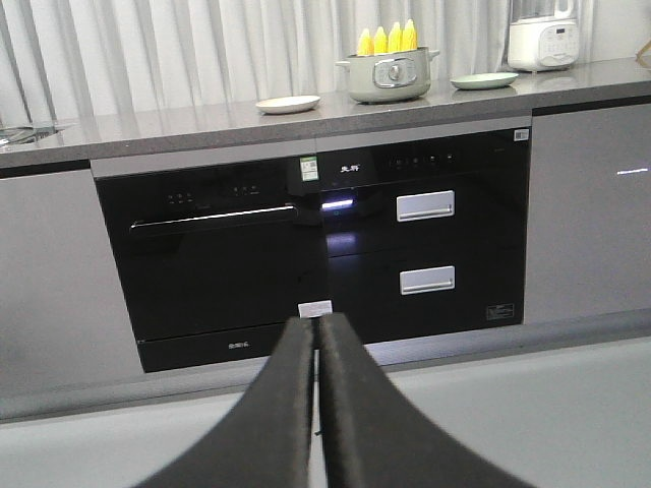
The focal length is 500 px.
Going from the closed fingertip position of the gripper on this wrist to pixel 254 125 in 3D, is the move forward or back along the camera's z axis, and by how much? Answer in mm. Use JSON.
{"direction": "forward", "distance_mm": 1204}

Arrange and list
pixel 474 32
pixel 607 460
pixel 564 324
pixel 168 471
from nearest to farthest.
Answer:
1. pixel 168 471
2. pixel 607 460
3. pixel 564 324
4. pixel 474 32

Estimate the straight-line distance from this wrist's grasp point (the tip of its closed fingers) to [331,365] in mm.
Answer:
28

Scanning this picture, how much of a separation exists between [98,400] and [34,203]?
653 millimetres

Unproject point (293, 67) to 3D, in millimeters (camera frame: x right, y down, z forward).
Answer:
(-77, -591, 1897)

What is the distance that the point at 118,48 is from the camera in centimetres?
184.1

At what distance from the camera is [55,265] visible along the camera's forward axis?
1.399 metres

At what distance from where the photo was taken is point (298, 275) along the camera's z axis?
148.2 cm

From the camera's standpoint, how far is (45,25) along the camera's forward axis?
1765 millimetres

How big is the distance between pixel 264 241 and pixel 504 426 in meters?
0.812

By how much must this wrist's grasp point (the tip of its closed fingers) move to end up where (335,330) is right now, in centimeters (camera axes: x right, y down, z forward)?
(0.4, -0.8, -1.4)

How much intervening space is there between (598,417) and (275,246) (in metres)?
0.978

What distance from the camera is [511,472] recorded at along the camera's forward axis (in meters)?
1.212

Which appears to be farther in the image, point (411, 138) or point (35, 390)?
point (35, 390)

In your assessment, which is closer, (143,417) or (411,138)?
(411,138)

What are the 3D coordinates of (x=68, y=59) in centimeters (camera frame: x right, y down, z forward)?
(-88.4, -59.7, 182.8)

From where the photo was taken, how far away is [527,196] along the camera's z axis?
57.17 inches

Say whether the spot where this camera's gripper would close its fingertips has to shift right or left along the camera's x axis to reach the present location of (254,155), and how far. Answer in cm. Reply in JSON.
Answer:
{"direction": "left", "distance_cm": 15.8}

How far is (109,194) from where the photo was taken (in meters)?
1.347

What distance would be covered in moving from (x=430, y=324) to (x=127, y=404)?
38.59 inches

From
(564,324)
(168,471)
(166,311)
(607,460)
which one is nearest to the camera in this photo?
(168,471)

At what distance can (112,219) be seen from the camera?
137.0 centimetres

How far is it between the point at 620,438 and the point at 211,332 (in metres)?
1.126

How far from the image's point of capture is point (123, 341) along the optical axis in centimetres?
150.4

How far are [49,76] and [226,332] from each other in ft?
3.743

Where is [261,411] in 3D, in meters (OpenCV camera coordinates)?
(-0.008, 0.028, 0.077)

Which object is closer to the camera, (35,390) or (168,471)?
(168,471)
